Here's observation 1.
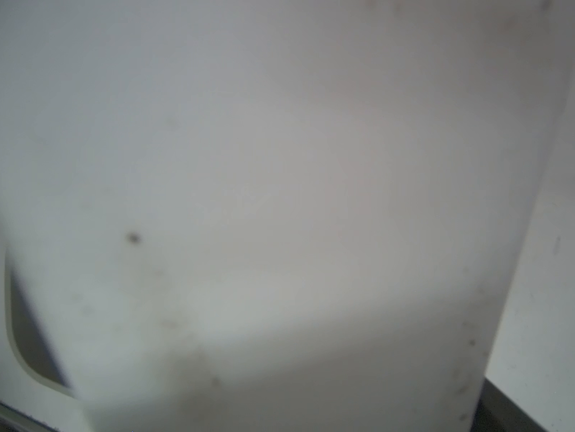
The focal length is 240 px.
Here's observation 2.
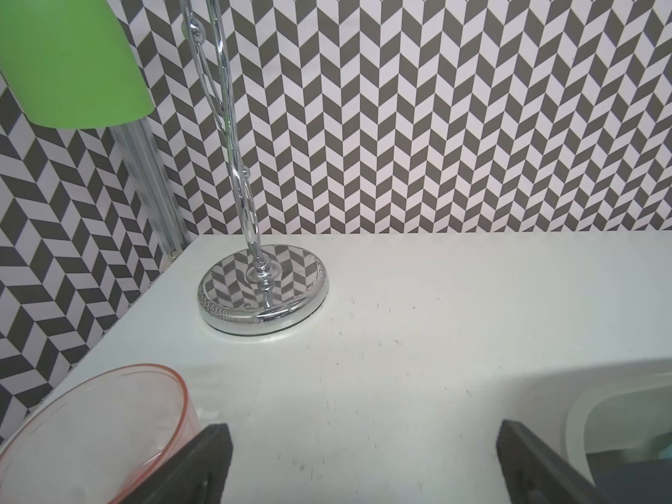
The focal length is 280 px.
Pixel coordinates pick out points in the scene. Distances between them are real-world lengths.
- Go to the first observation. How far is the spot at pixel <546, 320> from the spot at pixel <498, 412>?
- 24.4 cm
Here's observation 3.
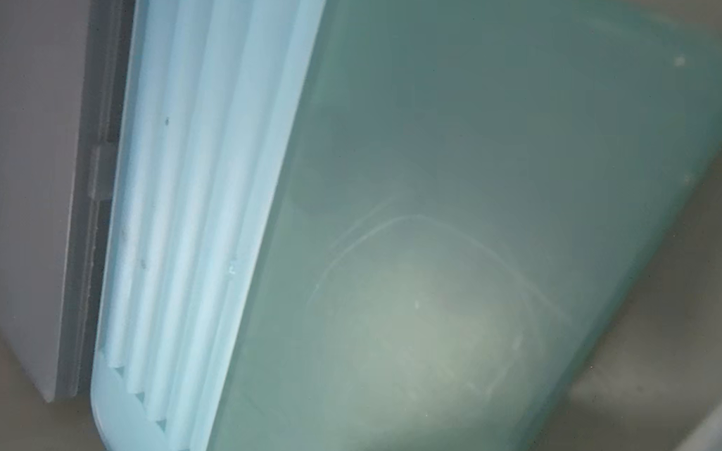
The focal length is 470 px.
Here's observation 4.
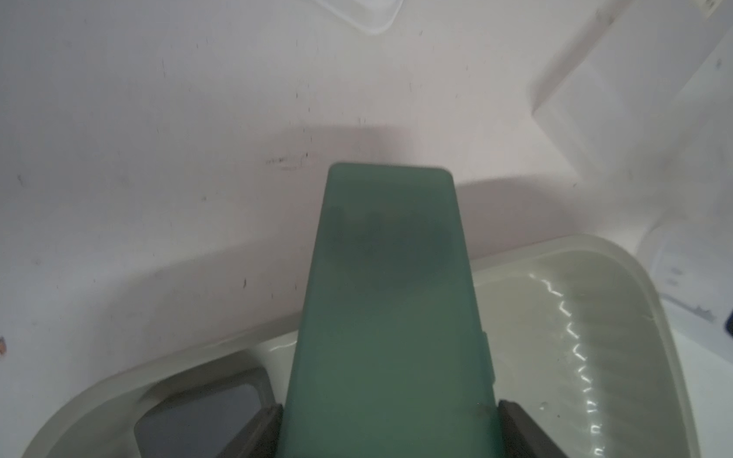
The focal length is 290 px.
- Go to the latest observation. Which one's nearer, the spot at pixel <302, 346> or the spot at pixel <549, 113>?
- The spot at pixel <302, 346>
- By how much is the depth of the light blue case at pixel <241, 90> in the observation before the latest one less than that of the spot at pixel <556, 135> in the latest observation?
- 12.5 cm
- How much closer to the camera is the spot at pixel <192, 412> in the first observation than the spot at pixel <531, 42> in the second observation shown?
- 31.9 cm
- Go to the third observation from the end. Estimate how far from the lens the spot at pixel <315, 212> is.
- 48.2 cm
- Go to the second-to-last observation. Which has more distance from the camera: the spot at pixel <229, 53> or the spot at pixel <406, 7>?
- The spot at pixel <229, 53>
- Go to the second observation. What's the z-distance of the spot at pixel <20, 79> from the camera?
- 19.8 cm
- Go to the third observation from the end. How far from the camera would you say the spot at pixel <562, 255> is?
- 38.2 cm
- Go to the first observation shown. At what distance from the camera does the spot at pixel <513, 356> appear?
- 21.3 cm
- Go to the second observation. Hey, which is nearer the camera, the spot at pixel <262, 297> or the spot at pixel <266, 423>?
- The spot at pixel <266, 423>
